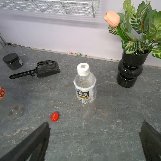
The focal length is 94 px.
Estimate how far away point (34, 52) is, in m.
0.638
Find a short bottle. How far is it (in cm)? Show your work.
Position in the image: (85, 89)
Endpoints: (76, 91), (96, 86)
Size in the image = √((96 - 76)² + (91 - 86)²) = 21 px
Actual size ≈ 5.5 cm
Depth = focal length · actual size / size in the image = 94 · 5.5 / 21 = 24.6 cm
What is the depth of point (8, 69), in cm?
53.5
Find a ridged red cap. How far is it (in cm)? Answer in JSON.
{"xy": [55, 116], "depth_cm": 35.2}
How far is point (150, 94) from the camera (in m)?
0.424
